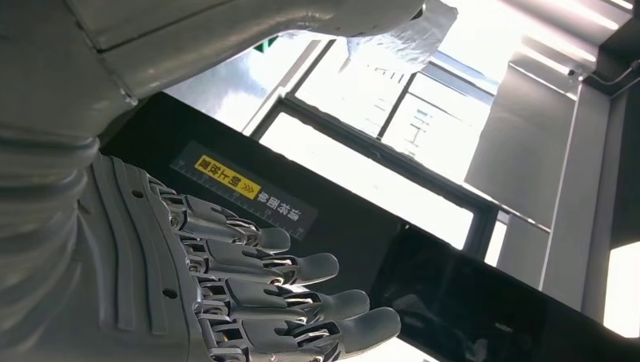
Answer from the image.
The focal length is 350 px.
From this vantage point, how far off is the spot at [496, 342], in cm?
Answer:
Approximately 40 centimetres.
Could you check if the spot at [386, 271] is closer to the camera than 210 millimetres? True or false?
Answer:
False.
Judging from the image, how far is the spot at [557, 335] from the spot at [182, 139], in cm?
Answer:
Approximately 52 centimetres.
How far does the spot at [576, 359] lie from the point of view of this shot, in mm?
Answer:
Approximately 392 millimetres.
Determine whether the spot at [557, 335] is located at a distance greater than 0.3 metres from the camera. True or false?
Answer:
True.
